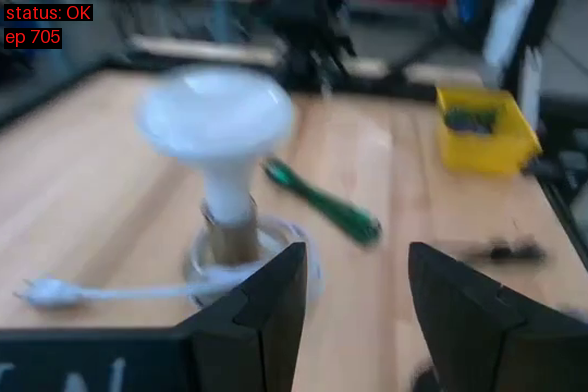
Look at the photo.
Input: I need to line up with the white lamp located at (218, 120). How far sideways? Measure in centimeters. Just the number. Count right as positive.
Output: -7.5
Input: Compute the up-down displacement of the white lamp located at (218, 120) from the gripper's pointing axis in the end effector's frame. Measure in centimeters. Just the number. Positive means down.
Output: -2.9
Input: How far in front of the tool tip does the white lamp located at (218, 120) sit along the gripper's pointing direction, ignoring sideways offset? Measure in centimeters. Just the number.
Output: 11.1
